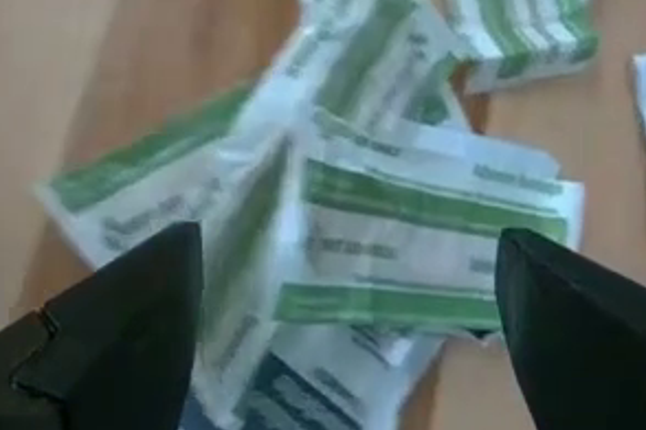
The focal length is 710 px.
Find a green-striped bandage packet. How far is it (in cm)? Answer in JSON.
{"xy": [521, 23], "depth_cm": 16.6}
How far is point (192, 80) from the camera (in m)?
0.133
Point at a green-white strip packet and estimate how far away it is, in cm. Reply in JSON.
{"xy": [409, 209], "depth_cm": 14.0}
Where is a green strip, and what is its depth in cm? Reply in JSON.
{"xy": [86, 185], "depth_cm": 12.1}
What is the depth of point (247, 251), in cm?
12.2
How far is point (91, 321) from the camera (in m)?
0.073
